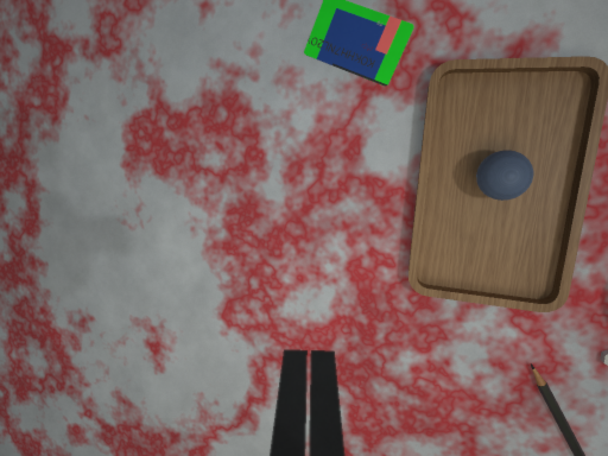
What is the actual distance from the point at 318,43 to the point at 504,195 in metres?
0.210

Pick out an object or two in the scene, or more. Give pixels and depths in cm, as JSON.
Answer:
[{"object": "ball", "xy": [505, 175], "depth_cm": 26.5}, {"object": "tray", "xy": [527, 227], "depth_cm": 30.2}, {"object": "card", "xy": [358, 39], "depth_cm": 31.7}, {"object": "pencil", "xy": [557, 415], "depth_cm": 31.4}]

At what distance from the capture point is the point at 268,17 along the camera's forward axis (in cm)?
33.6

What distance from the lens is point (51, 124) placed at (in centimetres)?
42.8

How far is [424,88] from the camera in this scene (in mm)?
309

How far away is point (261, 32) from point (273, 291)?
0.857 feet

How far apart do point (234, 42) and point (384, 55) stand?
0.148 m

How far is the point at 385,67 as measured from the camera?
31.4cm

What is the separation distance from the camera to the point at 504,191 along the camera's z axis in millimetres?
270

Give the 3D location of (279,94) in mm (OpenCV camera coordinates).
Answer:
(-24, -131, 345)

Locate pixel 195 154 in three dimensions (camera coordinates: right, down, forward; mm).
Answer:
(-118, -79, 381)

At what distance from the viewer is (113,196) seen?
42.0 cm

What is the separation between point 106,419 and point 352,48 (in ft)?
1.823

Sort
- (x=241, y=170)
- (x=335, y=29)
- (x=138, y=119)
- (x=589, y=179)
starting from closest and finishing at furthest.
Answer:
(x=589, y=179) → (x=335, y=29) → (x=241, y=170) → (x=138, y=119)

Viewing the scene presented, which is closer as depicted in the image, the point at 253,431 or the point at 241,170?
the point at 241,170

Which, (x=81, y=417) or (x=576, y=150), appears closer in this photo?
(x=576, y=150)

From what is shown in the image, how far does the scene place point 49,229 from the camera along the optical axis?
1.498ft

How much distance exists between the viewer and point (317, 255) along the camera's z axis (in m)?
0.361
